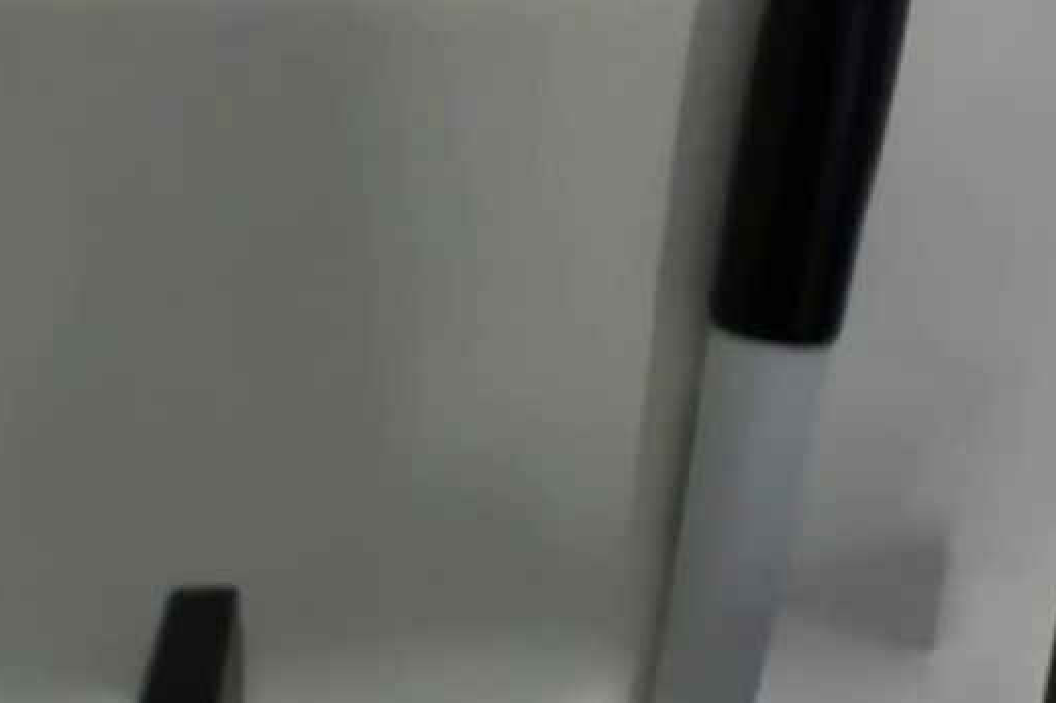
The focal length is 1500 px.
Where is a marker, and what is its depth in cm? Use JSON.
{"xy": [830, 9], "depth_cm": 14.2}
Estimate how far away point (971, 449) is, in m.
0.171
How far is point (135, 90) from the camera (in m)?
0.146
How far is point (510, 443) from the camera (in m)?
0.164
